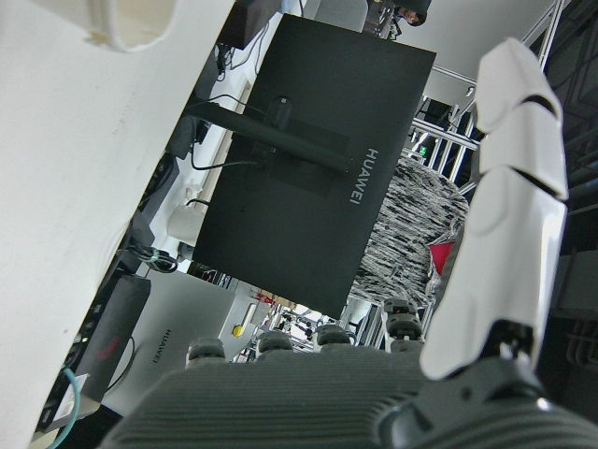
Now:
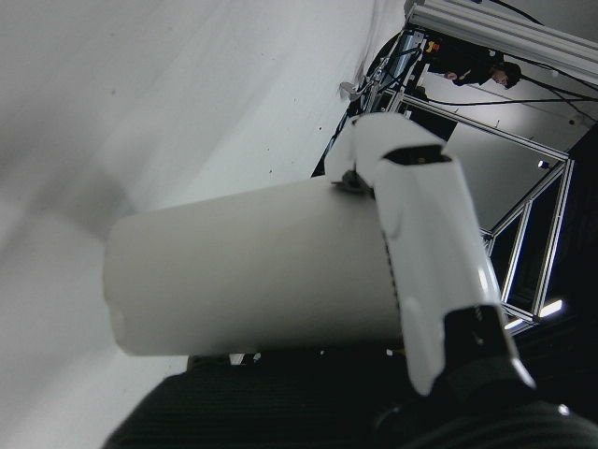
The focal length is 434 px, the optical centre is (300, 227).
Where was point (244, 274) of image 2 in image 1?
out of view
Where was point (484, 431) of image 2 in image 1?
on the gripper
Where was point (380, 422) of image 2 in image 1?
on the gripper
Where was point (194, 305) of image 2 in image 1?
out of view
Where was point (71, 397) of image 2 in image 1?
[59, 61]
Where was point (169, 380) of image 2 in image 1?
on the gripper
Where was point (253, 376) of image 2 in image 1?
on the gripper
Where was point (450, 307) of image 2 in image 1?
moved
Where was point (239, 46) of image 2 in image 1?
out of view
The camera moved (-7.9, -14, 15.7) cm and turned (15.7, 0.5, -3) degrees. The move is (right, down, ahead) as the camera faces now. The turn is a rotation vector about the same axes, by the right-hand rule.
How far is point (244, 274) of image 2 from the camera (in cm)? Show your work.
Same point in image 1: out of view, so can't triangulate
Depth by eye ~ 12.4 cm
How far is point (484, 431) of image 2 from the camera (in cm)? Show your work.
Same point in image 1: it moves with the camera, so can't triangulate
Depth by eye ~ 7.6 cm
